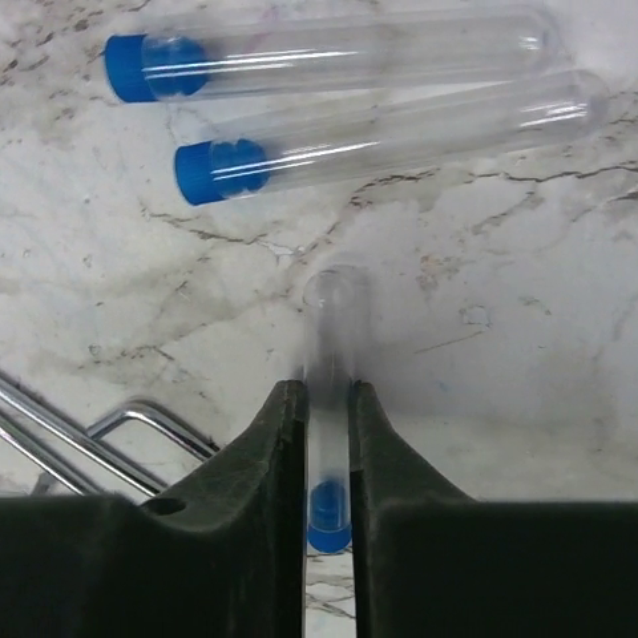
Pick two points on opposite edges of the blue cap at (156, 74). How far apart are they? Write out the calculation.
Actual size ≈ 1.0 cm
Edges: (156, 43), (156, 100)
Apparent size = 100 - 43 = 57 px
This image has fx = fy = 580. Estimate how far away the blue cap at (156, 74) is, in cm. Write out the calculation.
Distance = focal length · actual size / apparent size = 580 · 1.0 / 57 = 10.2 cm
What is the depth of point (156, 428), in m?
0.164
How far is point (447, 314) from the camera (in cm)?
13.7
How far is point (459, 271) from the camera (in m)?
0.131
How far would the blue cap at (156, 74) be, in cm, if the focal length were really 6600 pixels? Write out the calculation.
Distance = focal length · actual size / apparent size = 6600 · 1.0 / 57 = 115.8 cm
